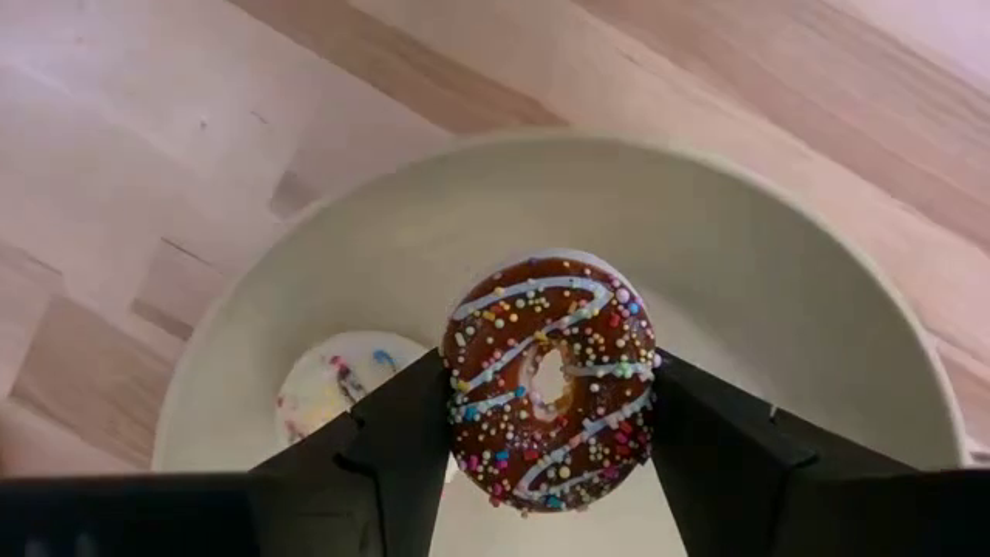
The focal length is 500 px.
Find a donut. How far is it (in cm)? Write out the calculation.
Location: (548, 454)
Endpoints: (539, 254), (567, 509)
Apparent size = √((567 − 539)² + (509 − 254)²) = 257 px
Actual size ≈ 4.6 cm
Distance = focal length × actual size ÷ apparent size = 500 × 4.6 ÷ 257 = 8.9 cm
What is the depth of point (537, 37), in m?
0.142
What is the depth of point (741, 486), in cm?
6.8
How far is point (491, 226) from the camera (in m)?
0.132
